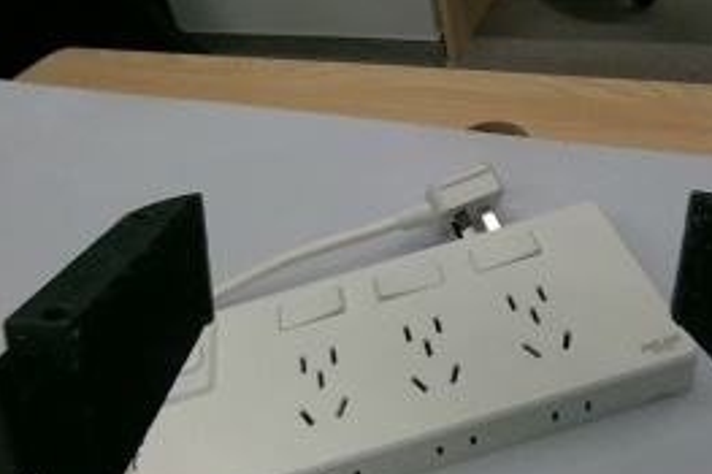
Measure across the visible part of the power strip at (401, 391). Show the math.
Actual span ~ 8.5 cm
Edge pixels: (366, 270), (424, 470)
Apparent span = sqrt((424 - 366)**2 + (470 - 270)**2) = 208 px
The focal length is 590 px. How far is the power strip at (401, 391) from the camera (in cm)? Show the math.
Distance from the camera = focal length * actual span / apparent span = 590 * 8.5 / 208 = 24.1 cm
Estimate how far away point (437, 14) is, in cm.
153.0
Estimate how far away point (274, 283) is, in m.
0.308
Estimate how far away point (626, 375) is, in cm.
20.7
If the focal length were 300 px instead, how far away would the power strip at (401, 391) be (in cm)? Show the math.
Distance from the camera = focal length * actual span / apparent span = 300 * 8.5 / 208 = 12.3 cm
